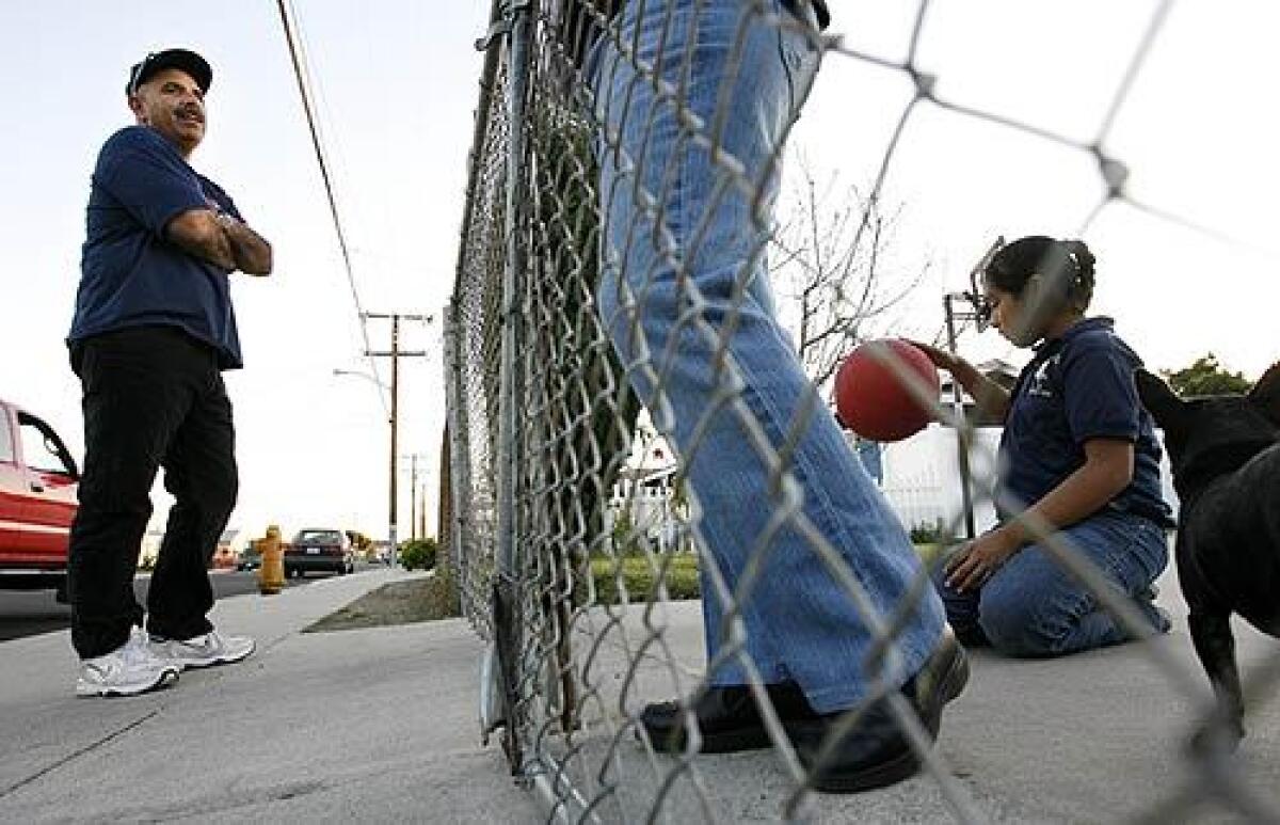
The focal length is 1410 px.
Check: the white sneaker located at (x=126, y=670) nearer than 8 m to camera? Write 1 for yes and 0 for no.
1
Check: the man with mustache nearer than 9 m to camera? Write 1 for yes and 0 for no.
1
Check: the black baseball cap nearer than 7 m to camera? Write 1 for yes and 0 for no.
1
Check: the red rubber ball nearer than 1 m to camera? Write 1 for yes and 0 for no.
0
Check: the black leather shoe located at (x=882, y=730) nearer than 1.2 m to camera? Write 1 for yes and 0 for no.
0
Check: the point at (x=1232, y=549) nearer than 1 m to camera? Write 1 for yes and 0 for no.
0
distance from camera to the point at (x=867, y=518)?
Roughly 2.11 m
